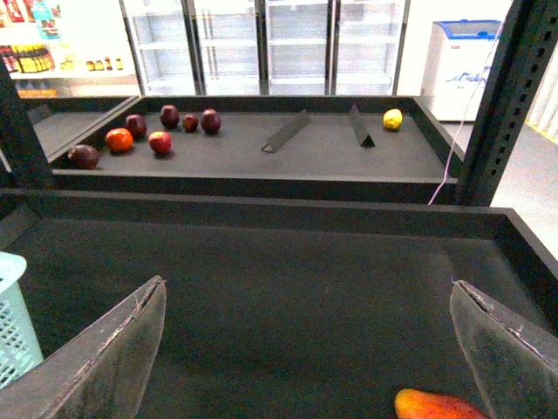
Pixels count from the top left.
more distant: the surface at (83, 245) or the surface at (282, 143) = The surface at (282, 143)
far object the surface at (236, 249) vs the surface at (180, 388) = The surface at (236, 249)
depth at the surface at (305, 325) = 22 inches
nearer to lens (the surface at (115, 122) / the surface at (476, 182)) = The surface at (476, 182)
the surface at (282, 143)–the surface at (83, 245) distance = 27 inches
